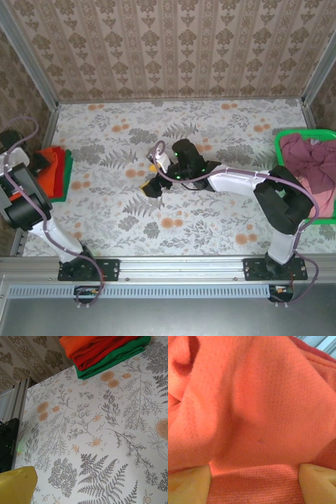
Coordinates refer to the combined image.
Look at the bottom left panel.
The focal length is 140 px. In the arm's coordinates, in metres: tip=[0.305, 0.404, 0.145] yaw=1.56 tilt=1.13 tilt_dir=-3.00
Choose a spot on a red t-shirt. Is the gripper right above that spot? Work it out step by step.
Red t-shirt: pixel (105, 348)
Where the gripper would land: (132, 499)
Gap right in the image ≈ -0.012 m
Gap up in the image ≈ 0.345 m
Image right, in the arm's axes = (cos(yaw), sin(yaw)) = (cos(1.56), sin(1.56)) = (0.011, 1.000)
Image up, in the arm's axes = (-sin(yaw), cos(yaw)) = (-1.000, 0.011)
Move = gap right × image right + gap up × image up = -0.012 × (0.011, 1.000) + 0.345 × (-1.000, 0.011) = (-0.345, -0.008) m
Target = tip + move = (0.305, 0.404) + (-0.345, -0.008) = (-0.040, 0.396) m
Distance to move = √((-0.345)² + (-0.008)²) = 0.345 m
Lined up (within 0.02 m)? 0.345 ≥ 0.02, so no
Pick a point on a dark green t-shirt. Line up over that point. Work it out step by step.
Dark green t-shirt: pixel (119, 355)
Where the gripper would land: (132, 499)
Gap right in the image ≈ 0.019 m, after correcting for the viewing angle (in raw pixels, the point is left of the landing spot)
Gap up in the image ≈ 0.341 m
Image right, in the arm's axes = (cos(yaw), sin(yaw)) = (cos(1.56), sin(1.56)) = (0.011, 1.000)
Image up, in the arm's axes = (-sin(yaw), cos(yaw)) = (-1.000, 0.011)
Move = gap right × image right + gap up × image up = 0.019 × (0.011, 1.000) + 0.341 × (-1.000, 0.011) = (-0.341, 0.023) m
Target = tip + move = (0.305, 0.404) + (-0.341, 0.023) = (-0.036, 0.427) m
Distance to move = √((-0.341)² + 0.023²) = 0.342 m
Already lined up (within 0.02 m)? 0.342 ≥ 0.02, so no
